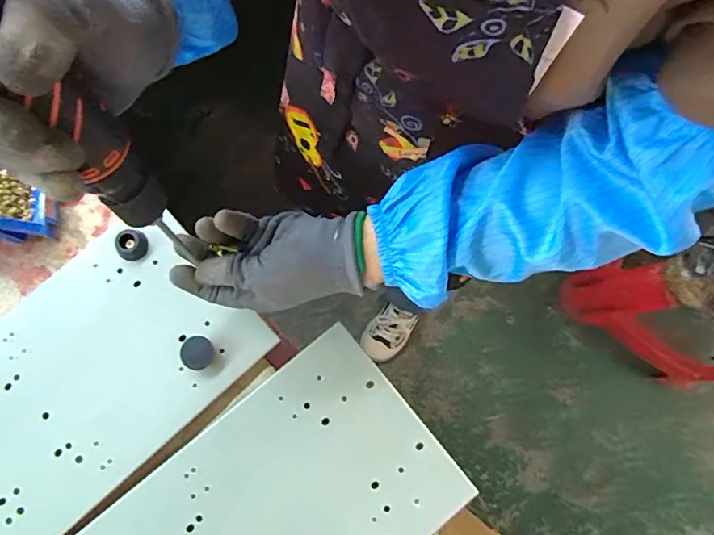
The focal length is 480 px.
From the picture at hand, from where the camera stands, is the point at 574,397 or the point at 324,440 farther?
the point at 574,397

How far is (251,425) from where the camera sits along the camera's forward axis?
443 millimetres

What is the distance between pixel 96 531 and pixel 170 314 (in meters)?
0.20

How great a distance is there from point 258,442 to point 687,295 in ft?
3.01

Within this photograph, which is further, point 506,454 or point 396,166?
point 506,454

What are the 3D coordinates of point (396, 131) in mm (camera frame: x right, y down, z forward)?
(35, -126, 455)

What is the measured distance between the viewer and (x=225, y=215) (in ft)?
1.20

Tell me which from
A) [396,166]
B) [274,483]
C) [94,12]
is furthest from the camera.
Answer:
[396,166]

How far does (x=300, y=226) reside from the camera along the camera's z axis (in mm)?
386

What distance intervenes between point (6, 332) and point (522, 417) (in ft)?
3.98

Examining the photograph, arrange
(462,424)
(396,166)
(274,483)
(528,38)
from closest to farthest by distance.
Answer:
(528,38)
(274,483)
(396,166)
(462,424)

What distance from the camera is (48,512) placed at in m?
0.41

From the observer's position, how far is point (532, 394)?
1.33 metres

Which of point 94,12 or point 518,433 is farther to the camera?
point 518,433

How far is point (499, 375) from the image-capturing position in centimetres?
133.2

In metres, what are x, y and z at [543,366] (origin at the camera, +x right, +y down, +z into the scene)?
(0.480, 0.261, 1.349)

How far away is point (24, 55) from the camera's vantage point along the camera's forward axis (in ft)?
0.52

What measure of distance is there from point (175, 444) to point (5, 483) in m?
0.16

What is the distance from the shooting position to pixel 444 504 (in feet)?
1.49

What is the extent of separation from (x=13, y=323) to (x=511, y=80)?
18.53 inches

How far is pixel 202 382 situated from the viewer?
1.458 feet

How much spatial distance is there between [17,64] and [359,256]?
0.25 metres

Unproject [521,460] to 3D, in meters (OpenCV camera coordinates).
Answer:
(0.410, 0.491, 1.299)
